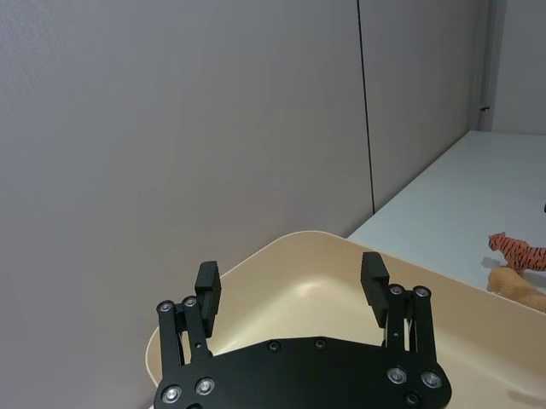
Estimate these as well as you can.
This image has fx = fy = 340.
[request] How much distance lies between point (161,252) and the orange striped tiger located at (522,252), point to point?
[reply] 0.398 meters.
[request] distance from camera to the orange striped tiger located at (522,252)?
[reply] 0.384 meters.
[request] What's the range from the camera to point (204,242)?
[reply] 0.339 meters.
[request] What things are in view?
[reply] A black gripper, a cream-coloured bin, a striped toy tiger, a tan object, a white surface and grey panels are in view.
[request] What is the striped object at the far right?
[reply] A toy tiger.
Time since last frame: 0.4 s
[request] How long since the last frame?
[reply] It has been 0.4 s since the last frame.
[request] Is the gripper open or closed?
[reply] The gripper is open.
